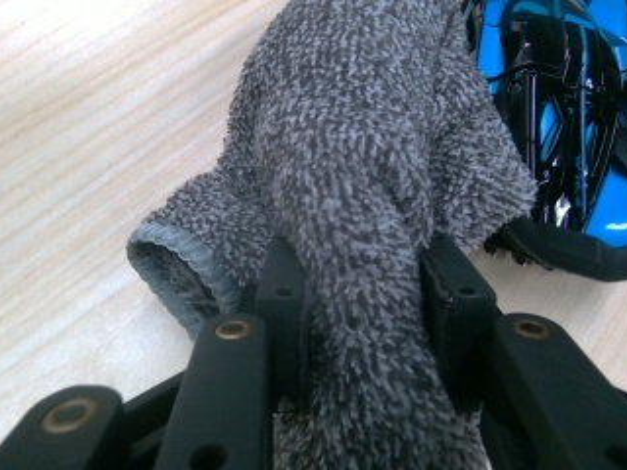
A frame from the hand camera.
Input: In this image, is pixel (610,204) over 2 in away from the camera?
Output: yes
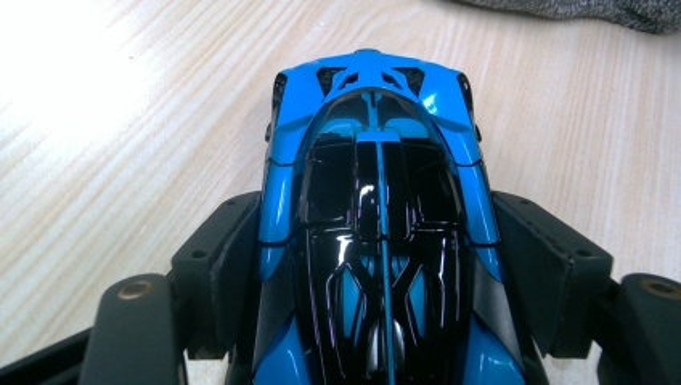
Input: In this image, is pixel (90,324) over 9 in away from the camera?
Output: no
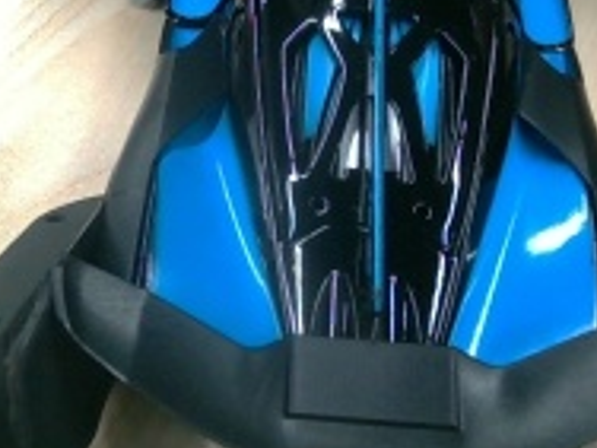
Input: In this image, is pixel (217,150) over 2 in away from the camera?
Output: yes
